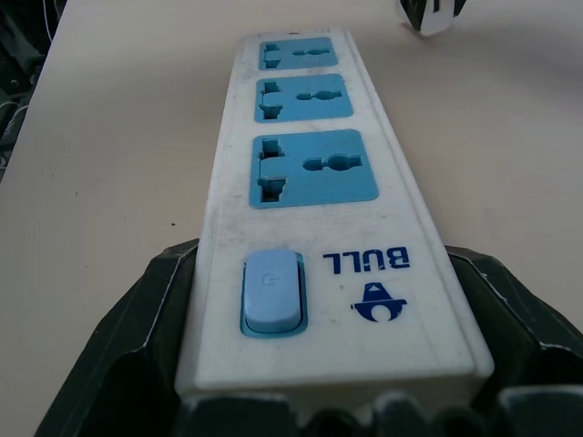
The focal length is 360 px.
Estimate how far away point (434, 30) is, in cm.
20.3
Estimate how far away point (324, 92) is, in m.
0.124
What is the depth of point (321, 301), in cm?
6.7
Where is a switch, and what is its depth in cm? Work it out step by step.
Pixel: (271, 291)
Endpoints: (272, 249), (272, 333)
Size in pixels = 333 - 249 = 84 px
Physical size: about 1.6 cm
Depth = focal length * physical size / size in pixels = 360 * 1.6 / 84 = 6.9 cm
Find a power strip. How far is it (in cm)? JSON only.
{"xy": [329, 302], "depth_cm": 6.7}
